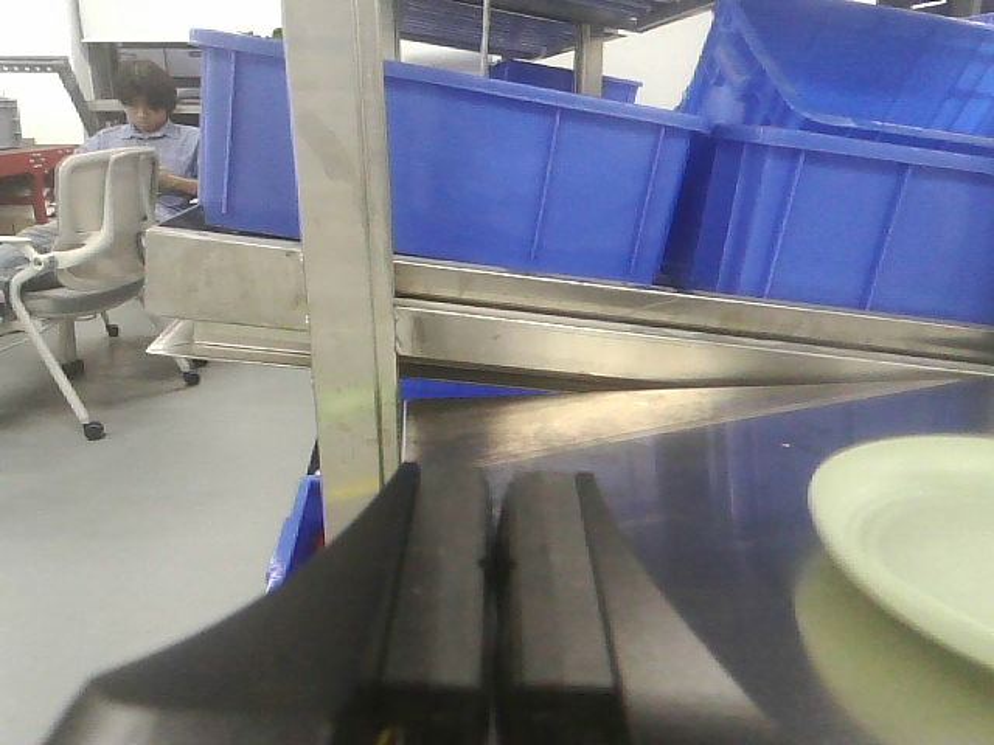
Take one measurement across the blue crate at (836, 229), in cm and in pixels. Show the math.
True size ≈ 14.5 cm
Opposite edges: (828, 303), (848, 139)
Size in pixels = √((848 − 828)² + (303 − 139)²) = 165 px
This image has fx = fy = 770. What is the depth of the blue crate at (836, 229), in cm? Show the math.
Distance from the camera = focal length × true size ÷ size in pixels = 770 × 14.5 ÷ 165 = 67.7 cm
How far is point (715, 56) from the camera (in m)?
0.815
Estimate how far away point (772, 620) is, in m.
0.336
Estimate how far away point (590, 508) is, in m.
0.103
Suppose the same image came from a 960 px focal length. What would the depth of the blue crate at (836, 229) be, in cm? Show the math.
Distance from the camera = focal length × true size ÷ size in pixels = 960 × 14.5 ÷ 165 = 84.4 cm
